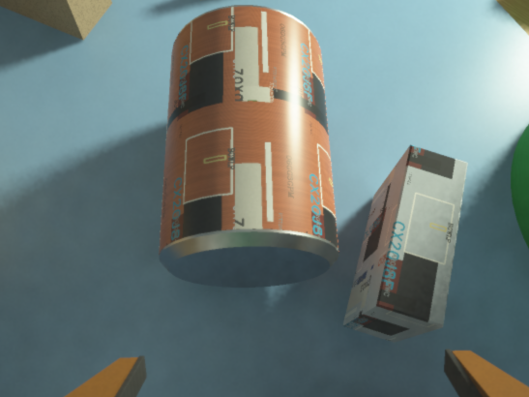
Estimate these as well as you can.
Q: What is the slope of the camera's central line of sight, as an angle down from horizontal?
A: 66°
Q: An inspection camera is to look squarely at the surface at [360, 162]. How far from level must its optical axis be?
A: 90°
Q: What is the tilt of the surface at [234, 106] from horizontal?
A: 11°
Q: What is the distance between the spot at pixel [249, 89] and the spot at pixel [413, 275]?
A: 9.6 cm
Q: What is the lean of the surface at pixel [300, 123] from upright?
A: 58°
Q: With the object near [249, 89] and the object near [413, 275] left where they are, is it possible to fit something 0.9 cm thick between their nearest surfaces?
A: yep
